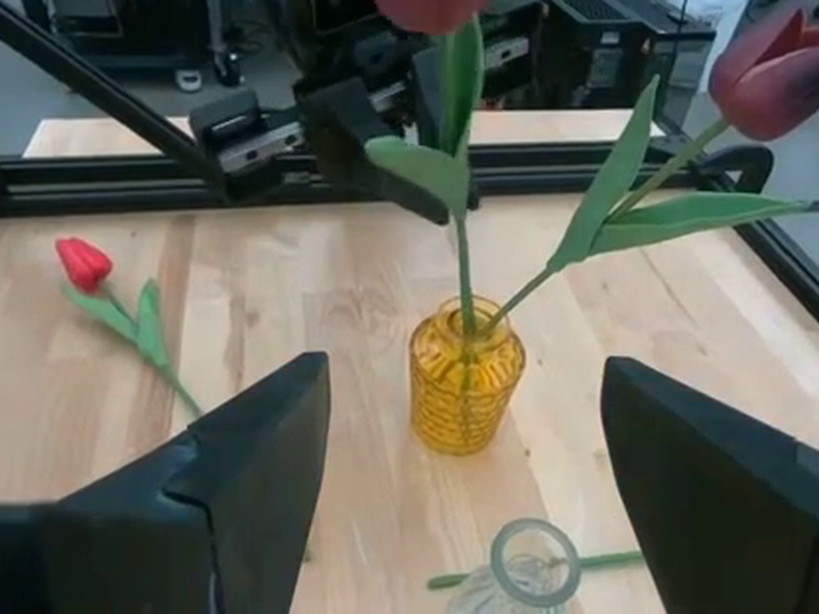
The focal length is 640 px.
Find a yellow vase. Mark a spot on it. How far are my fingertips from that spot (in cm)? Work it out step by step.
Where the fingertips would meet: at (472, 375), depth ≈ 10.9 cm
Yellow vase: at (461, 392), depth ≈ 37.1 cm
Ahead = object depth - fingertip depth = 37.1 - 10.9 = 26.2 cm
Right of the fingertips ≈ 1.9 cm
Down from the fingertips ≈ 5.5 cm
Distance = √(ahead² + right² + down²) = √(26.2² + 1.9² + 5.5²) = 26.8 cm
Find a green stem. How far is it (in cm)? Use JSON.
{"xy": [440, 585], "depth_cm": 36.2}
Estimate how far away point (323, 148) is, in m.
0.300
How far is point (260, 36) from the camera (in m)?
2.959
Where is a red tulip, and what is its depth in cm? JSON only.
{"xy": [790, 63], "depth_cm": 20.1}
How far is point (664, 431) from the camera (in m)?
0.084
